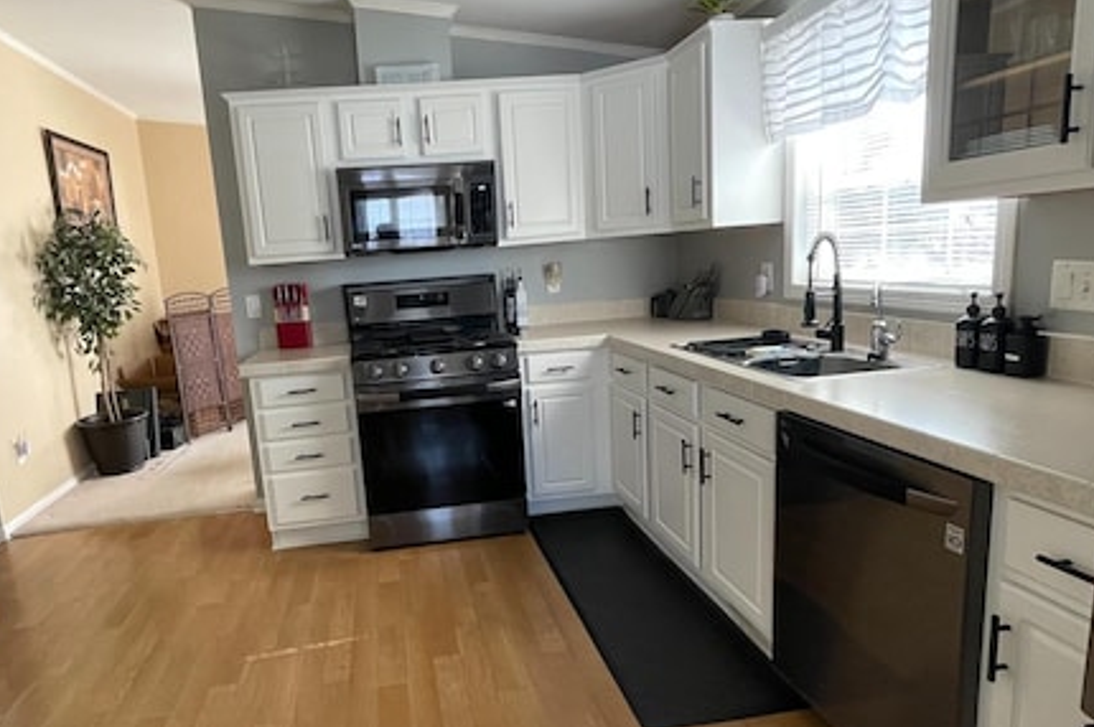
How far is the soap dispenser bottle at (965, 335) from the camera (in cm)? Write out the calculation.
Opposite edges: (972, 292), (963, 369)
True size: about 22.1 cm
Size in the image = sqrt((972 - 963)^2 + (369 - 292)^2) = 78 px
Focal length: about 670 px
Depth = focal length * true size / size in the image = 670 * 22.1 / 78 = 189.8 cm
